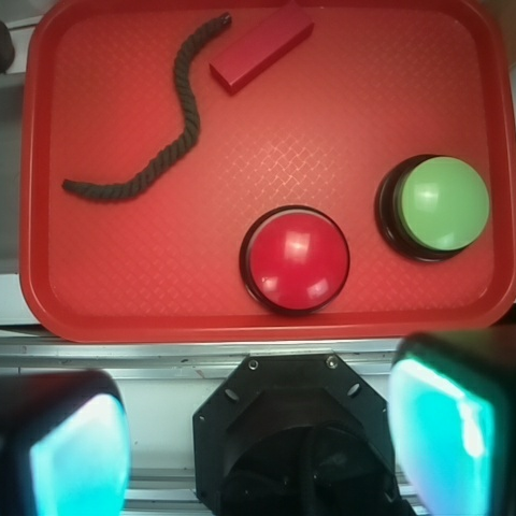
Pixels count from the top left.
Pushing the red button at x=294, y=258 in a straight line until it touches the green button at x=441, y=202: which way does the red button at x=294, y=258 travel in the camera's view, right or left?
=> right
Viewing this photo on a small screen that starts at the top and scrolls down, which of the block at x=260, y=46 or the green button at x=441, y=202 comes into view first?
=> the block
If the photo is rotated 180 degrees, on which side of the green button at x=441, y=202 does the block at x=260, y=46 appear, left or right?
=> right
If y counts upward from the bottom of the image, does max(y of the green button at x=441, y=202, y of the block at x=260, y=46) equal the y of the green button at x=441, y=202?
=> no
